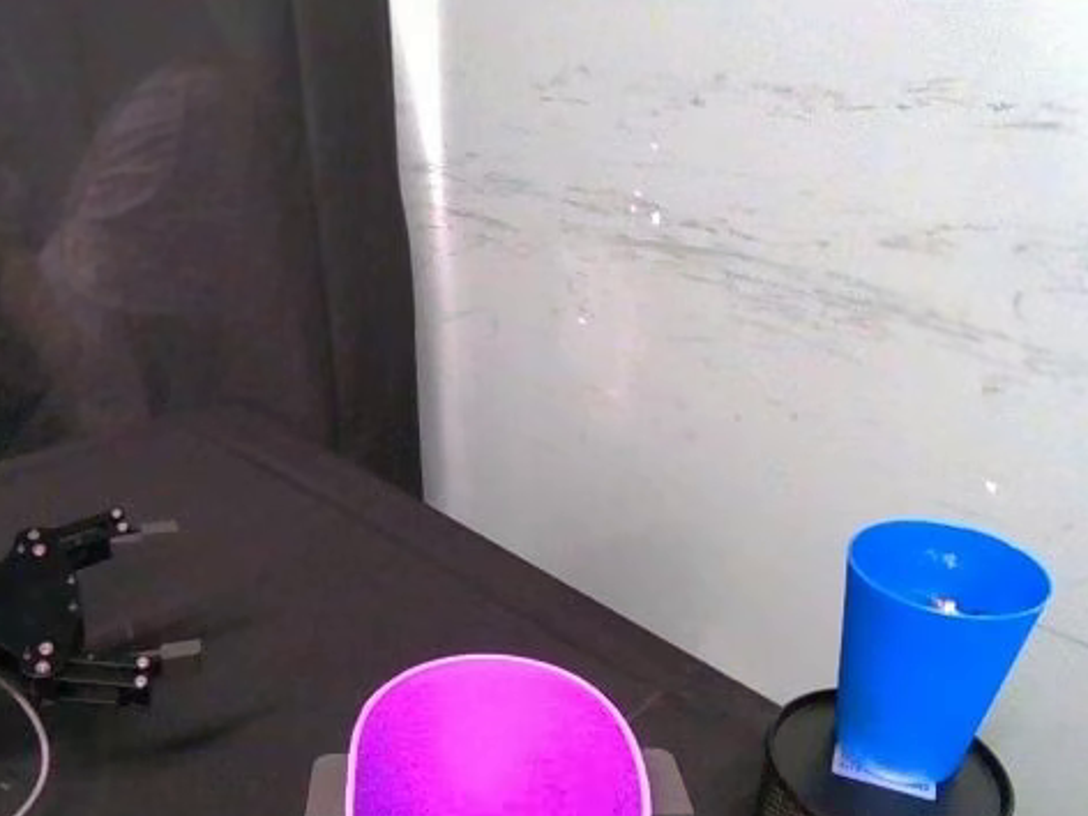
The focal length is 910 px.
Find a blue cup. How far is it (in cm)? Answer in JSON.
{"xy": [932, 644], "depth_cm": 29.1}
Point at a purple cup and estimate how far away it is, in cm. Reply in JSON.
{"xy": [499, 784], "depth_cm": 17.1}
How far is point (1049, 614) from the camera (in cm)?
62.0
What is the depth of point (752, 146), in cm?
69.1
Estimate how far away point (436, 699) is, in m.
0.17
